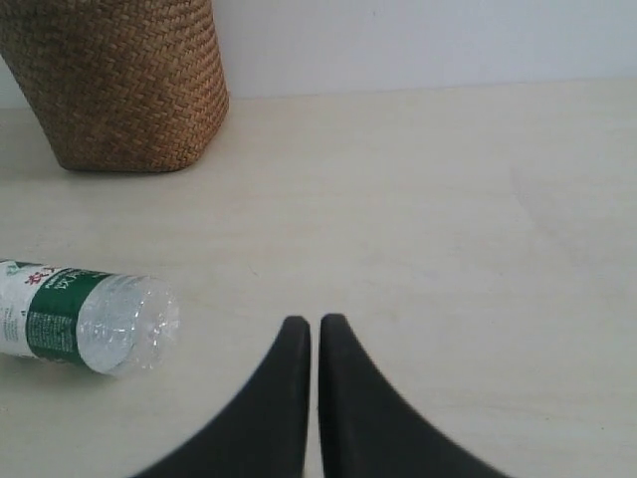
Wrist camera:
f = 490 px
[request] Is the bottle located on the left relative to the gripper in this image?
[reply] yes
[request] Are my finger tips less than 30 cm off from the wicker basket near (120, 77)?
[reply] no
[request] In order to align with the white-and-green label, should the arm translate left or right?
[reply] left
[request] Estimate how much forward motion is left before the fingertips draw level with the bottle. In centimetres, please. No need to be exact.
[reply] ~15 cm
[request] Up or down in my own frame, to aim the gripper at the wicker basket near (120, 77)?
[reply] up
